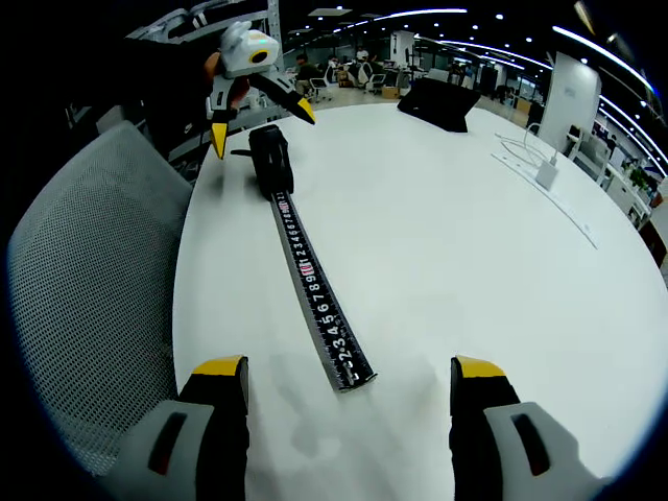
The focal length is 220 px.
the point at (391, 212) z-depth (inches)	9.5
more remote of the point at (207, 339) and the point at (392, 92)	point at (392, 92)
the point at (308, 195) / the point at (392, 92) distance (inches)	194.7
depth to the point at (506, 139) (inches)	18.0
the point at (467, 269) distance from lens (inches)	7.4
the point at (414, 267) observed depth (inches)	7.6
